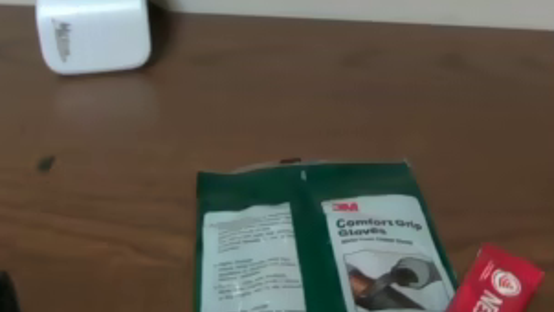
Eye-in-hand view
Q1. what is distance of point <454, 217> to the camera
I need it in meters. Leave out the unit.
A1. 0.363

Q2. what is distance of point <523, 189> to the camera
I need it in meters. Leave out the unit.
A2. 0.383

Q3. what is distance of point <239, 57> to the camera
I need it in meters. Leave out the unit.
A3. 0.536

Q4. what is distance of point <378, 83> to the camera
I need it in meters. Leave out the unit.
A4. 0.497

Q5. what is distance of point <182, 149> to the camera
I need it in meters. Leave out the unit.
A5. 0.424

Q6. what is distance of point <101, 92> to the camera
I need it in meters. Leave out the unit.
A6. 0.489

